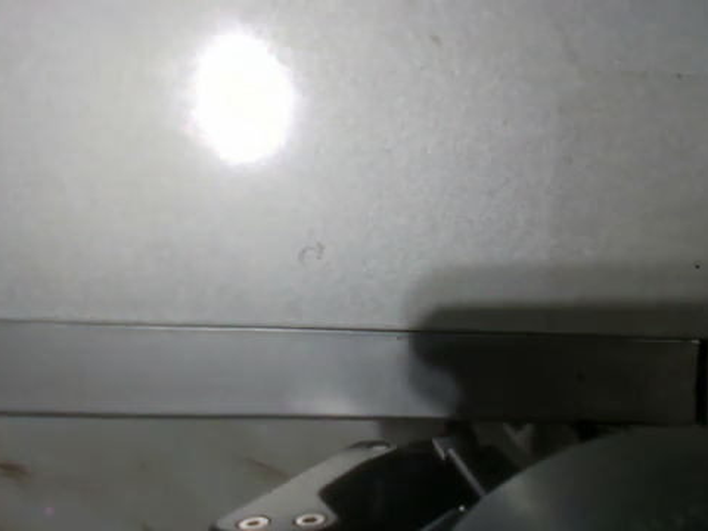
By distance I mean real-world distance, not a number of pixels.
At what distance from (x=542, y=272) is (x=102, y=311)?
0.371ft

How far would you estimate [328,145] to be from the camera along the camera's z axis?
0.559 feet

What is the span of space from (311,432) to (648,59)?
0.332m

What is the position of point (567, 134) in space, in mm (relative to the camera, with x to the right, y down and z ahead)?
(56, -34, 171)

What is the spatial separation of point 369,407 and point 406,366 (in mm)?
15

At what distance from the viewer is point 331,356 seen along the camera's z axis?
17.5 cm

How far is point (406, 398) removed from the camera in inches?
6.96

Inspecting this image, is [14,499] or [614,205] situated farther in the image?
[14,499]

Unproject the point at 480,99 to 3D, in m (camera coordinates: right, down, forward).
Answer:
(0.032, -0.043, 0.170)

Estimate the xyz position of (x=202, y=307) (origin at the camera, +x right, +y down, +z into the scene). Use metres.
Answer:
(-0.038, 0.011, 0.173)

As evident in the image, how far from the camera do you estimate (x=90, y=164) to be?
0.169 meters

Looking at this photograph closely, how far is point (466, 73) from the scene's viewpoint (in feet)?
0.557

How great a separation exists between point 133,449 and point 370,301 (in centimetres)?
32.5

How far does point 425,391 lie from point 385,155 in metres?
0.063

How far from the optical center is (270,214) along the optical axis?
17.1cm

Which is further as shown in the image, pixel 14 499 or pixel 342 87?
pixel 14 499

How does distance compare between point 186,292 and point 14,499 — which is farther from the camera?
point 14,499

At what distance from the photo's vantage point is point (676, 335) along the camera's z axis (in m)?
0.176

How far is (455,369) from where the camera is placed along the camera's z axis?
17.6 cm

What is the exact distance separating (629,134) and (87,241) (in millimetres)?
141

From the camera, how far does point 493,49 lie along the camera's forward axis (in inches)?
6.68
